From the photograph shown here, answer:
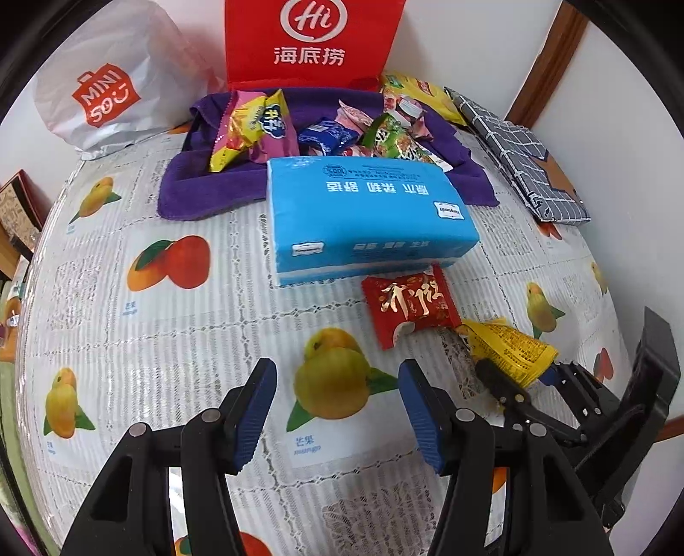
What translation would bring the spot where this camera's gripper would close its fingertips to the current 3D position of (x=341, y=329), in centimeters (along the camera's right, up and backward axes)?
(0.3, 1.1, -5.9)

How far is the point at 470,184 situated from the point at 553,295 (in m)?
0.175

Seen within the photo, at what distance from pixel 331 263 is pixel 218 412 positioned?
0.123 metres

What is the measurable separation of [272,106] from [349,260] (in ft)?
0.569

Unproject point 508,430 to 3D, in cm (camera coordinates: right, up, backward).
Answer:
(6.0, -4.7, -6.9)

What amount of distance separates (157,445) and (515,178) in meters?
0.479

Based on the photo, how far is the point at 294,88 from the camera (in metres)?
0.281

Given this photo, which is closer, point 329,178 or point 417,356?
point 329,178

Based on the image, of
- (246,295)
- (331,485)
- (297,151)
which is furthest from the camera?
(297,151)

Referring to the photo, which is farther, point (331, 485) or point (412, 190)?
point (412, 190)

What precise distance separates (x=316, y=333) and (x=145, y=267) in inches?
6.23

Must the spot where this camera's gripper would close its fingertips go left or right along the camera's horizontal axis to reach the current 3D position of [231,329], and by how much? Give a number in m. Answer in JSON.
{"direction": "left", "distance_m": 0.075}

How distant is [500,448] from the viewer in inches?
2.44

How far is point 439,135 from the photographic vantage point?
0.985ft

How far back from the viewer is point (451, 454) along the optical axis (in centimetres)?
6.3

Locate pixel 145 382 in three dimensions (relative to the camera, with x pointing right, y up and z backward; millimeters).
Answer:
(-140, -62, -147)

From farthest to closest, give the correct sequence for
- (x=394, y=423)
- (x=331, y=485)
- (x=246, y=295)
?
(x=246, y=295) → (x=394, y=423) → (x=331, y=485)

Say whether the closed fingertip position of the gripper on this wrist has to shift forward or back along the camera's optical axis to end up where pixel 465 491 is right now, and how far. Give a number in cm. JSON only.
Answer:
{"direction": "back", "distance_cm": 8.5}

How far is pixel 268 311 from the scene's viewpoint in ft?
0.612

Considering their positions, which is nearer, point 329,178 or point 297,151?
point 329,178

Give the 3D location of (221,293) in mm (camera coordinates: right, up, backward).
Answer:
(-87, 3, -186)

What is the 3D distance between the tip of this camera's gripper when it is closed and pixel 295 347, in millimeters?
56

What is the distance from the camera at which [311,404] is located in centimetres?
16.2

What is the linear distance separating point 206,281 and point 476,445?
7.85 inches

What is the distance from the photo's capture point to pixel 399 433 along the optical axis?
161mm

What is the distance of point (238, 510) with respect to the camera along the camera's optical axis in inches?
4.84

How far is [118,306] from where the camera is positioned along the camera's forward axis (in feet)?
0.536
